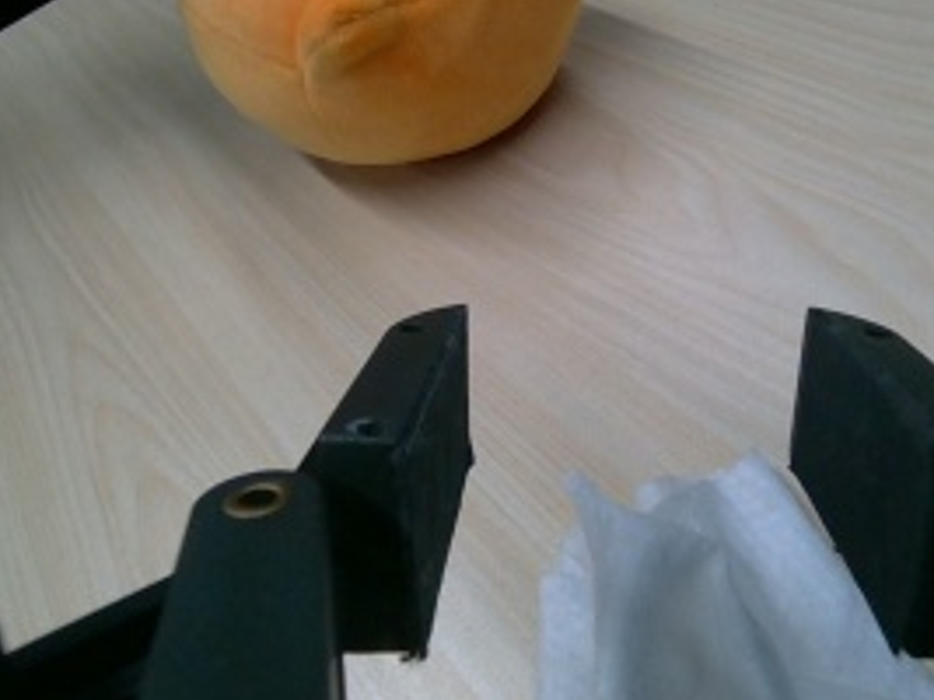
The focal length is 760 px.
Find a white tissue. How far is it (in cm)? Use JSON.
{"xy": [711, 631], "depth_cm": 15.2}
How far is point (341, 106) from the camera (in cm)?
22.2
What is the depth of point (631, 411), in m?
0.195
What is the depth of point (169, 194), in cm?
31.9
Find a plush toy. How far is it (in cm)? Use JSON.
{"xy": [383, 1], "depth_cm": 20.3}
